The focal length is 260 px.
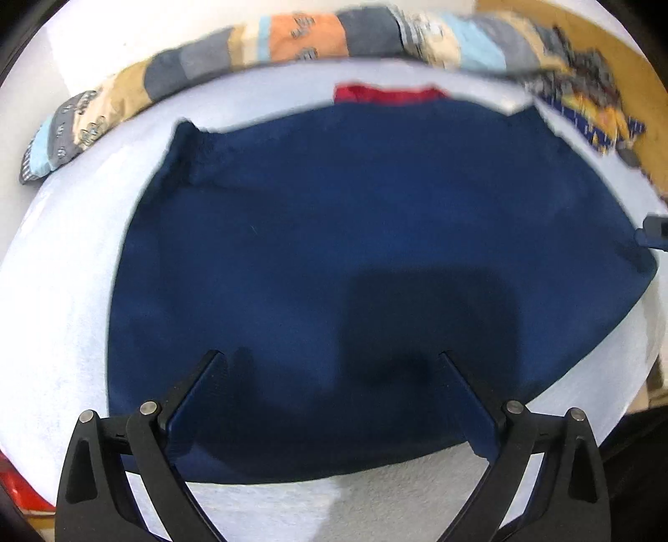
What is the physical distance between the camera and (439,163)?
0.187 m

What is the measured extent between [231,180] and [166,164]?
0.069 m

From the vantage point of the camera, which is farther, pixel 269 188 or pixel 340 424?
pixel 269 188

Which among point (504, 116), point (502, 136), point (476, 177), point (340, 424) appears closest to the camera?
point (340, 424)

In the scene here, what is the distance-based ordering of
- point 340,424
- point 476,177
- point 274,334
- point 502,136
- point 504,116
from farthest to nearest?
point 504,116
point 502,136
point 476,177
point 274,334
point 340,424

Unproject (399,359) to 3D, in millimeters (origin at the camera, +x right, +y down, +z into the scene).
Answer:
(33, 39, 121)

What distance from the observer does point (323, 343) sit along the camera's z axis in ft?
0.417

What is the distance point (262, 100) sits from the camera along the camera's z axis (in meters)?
0.308

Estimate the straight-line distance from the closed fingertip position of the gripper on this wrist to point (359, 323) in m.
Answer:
0.019

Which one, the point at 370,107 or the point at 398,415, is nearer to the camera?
the point at 398,415

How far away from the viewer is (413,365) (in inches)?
4.68

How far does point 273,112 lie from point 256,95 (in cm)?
10.0

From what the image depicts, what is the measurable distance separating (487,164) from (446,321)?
0.537 ft

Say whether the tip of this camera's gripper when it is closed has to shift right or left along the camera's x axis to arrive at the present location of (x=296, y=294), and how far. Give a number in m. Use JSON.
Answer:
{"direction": "left", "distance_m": 0.020}

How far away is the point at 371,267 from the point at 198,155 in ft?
0.699

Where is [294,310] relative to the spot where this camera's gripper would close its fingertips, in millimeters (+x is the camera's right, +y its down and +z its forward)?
(-20, -18, 6)

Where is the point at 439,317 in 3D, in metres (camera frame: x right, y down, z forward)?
(0.058, 0.020, 0.130)

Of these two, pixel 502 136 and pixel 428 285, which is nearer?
pixel 428 285

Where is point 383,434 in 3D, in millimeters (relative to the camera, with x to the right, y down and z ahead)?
(24, 73, 105)

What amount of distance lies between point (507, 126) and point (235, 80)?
1.663ft

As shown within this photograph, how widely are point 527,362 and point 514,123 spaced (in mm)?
307

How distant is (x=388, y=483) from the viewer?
100 millimetres

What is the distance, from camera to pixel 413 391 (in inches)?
4.44

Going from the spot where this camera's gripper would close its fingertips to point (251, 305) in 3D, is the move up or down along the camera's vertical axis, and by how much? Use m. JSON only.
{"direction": "up", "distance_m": 0.021}

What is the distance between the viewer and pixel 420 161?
0.188 m

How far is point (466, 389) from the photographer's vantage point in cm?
7.5

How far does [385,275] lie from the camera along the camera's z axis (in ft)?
0.477
